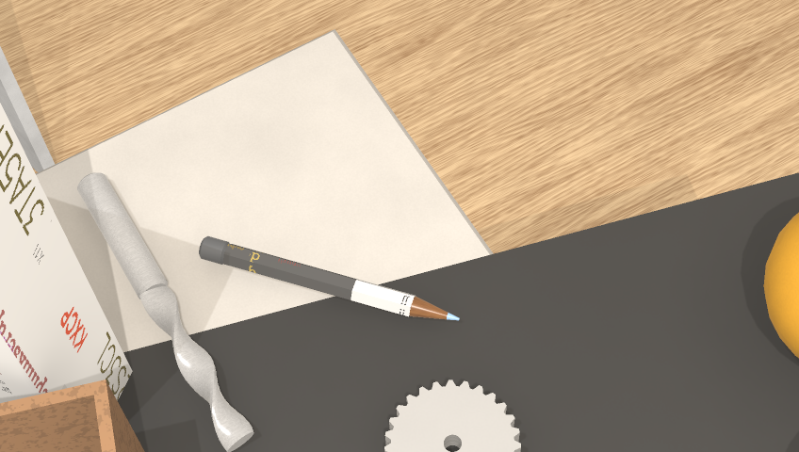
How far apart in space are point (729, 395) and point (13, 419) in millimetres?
246

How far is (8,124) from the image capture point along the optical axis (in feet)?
1.209

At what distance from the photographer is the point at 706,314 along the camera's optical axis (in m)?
0.518

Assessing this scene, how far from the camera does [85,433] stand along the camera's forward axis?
17.80 inches

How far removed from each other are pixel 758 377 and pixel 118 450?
9.00 inches

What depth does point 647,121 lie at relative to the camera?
1572mm

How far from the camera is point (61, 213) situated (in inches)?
21.55

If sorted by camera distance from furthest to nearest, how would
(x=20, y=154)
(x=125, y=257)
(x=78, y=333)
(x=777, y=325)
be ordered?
(x=125, y=257), (x=777, y=325), (x=78, y=333), (x=20, y=154)

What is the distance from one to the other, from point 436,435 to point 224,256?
0.107 m

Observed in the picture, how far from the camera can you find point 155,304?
51.8 cm

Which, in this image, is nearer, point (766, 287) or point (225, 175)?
point (766, 287)

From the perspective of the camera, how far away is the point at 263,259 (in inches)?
20.67

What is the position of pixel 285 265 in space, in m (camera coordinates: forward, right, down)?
(0.524, -0.042, 0.015)

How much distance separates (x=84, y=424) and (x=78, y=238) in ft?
0.376

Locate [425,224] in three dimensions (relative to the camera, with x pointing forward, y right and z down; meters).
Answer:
(0.540, 0.010, -0.001)

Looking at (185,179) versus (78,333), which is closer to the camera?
(78,333)

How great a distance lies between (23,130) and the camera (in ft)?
4.795

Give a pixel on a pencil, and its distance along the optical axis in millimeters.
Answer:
(318, 280), 520 millimeters
